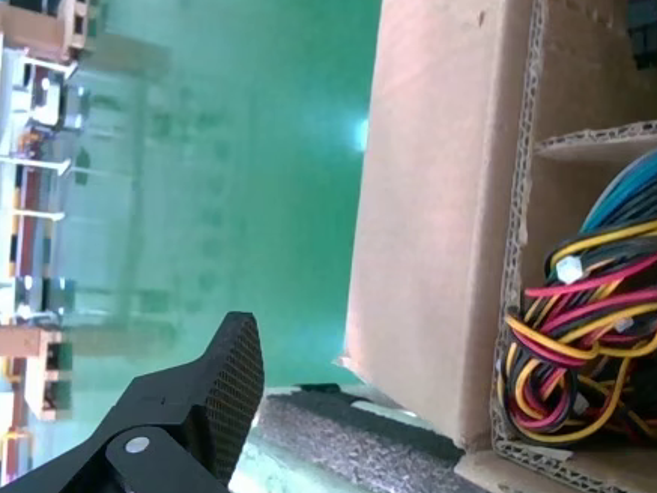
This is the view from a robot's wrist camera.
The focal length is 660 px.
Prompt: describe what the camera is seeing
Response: A black gripper finger is near an open cardboard box holding a bundle of multicoloured wires, with a shiny green floor behind it.

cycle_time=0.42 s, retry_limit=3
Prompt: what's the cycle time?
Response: The cycle time is 0.42 s.

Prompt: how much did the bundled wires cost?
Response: can't tell from the photo

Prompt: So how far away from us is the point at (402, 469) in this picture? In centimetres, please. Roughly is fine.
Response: 31

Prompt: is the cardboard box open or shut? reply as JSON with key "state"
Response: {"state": "open"}

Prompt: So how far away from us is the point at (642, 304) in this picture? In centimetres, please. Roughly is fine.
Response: 16

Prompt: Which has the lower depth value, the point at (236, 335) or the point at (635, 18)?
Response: point at (236, 335)

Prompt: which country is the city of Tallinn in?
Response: Estonia

